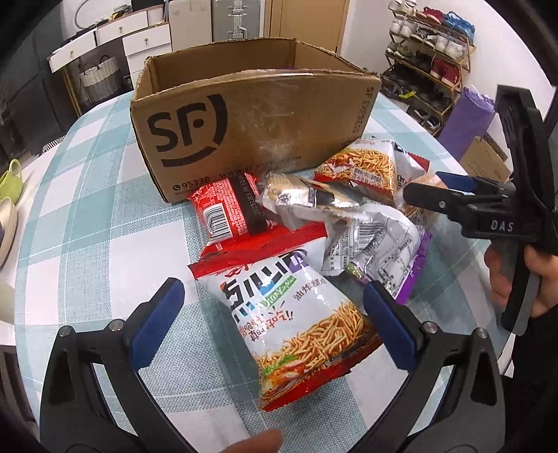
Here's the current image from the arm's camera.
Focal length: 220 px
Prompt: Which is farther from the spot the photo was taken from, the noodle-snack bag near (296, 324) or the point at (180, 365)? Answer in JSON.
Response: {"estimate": "point at (180, 365)"}

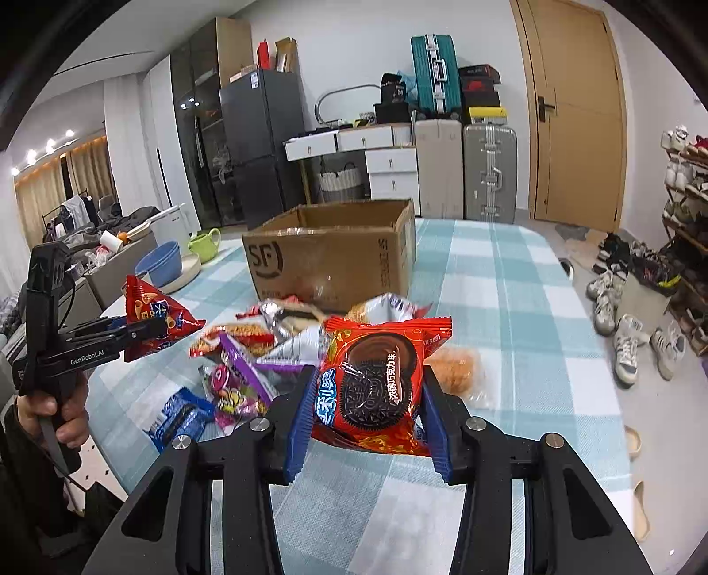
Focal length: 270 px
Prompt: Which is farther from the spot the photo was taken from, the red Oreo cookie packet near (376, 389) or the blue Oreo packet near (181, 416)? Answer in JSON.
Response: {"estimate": "blue Oreo packet"}

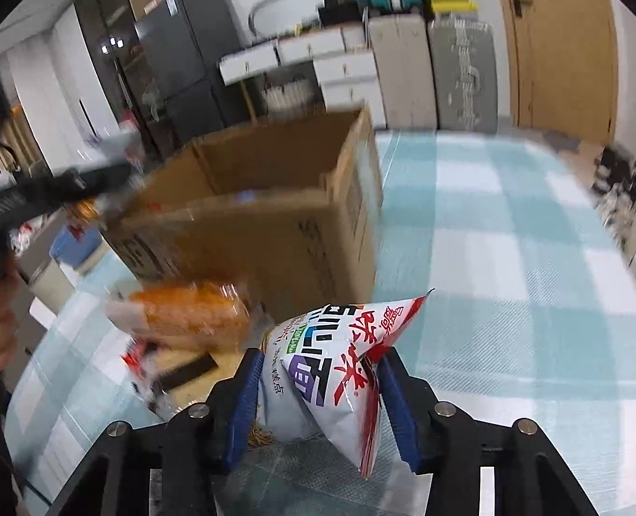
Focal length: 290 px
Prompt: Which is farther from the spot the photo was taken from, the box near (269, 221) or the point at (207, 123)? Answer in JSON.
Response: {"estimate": "point at (207, 123)"}

